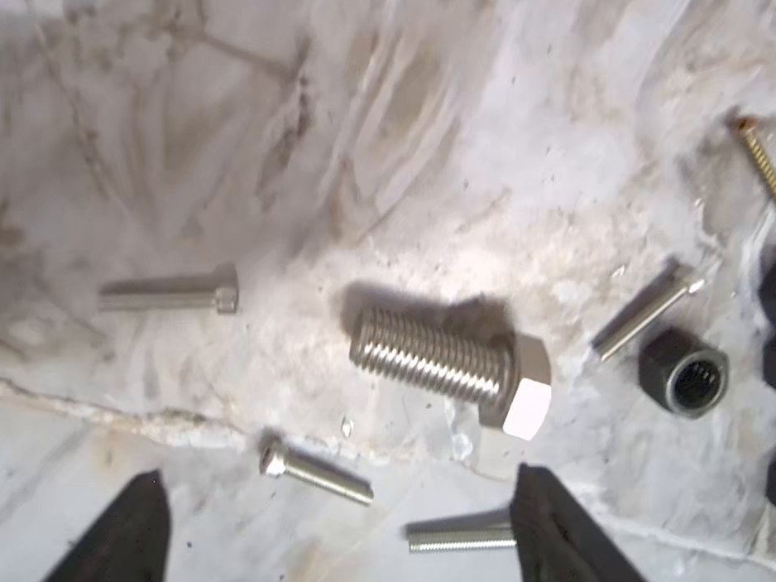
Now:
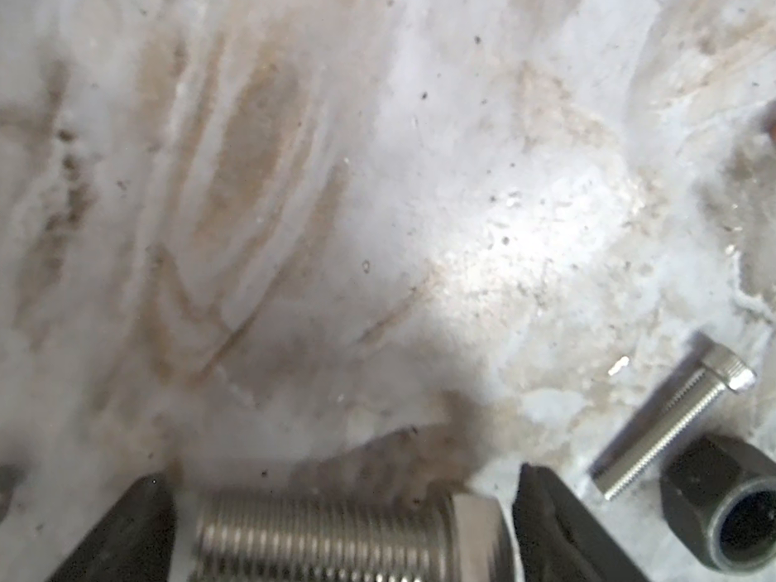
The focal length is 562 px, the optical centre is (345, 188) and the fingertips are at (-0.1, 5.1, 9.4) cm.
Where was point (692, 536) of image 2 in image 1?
[656, 389]
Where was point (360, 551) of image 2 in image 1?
[457, 357]
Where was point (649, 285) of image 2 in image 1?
[642, 220]
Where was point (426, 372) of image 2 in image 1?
[494, 258]
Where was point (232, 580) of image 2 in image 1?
[376, 361]
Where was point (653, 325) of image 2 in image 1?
[643, 247]
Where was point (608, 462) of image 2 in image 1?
[605, 337]
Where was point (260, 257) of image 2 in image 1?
[403, 170]
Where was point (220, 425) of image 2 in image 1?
[365, 274]
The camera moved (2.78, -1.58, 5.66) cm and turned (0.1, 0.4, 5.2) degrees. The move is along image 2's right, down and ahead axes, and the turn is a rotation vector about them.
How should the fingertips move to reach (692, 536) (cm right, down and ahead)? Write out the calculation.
Match in image 1: (656, 389)
Lens distortion: small
With the camera's turn undone = (656, 389) rotated by (-0.1, -0.4, -5.2) degrees = (668, 361)
Disparity in y = 361 - 536 = -175 px
Pixels from centre = 361 - 188 = 173 px
Depth = (focal length * move down - pixels from centre * move ahead) / disparity = (562 * (-1.58) - 173 * 5.66) / (-175) = (-887.96 - 979.18) / (-175) = -1867.14 / (-175) = 10.7 cm
Right of the camera ~ 6.6 cm
Down from the camera ~ 6.2 cm
From the fingertips = (right, down, depth) - fingertips = (6.6, 6.2, 10.7) - (-0.1, 5.1, 9.4) = (6.7, 1.1, 1.3) cm
Between the fingers? no
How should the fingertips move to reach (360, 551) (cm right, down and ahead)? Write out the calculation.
Match in image 1: (457, 357)
Lens distortion: small
With the camera's turn undone = (457, 357) rotated by (-0.1, -0.4, -5.2) degrees = (468, 347)
Disparity in y = 347 - 551 = -204 px
Pixels from centre = 347 - 188 = 159 px
Depth = (focal length * move down - pixels from centre * move ahead) / disparity = (562 * (-1.58) - 159 * 5.66) / (-204) = (-887.96 - 899.94) / (-204) = -1787.9 / (-204) = 8.8 cm
Right of the camera ~ 0.2 cm
Down from the camera ~ 5.3 cm
From the fingertips = (right, down, depth) - fingertips = (0.2, 5.3, 8.8) - (-0.1, 5.1, 9.4) = (0.3, 0.2, -0.6) cm
Between the fingers? yes
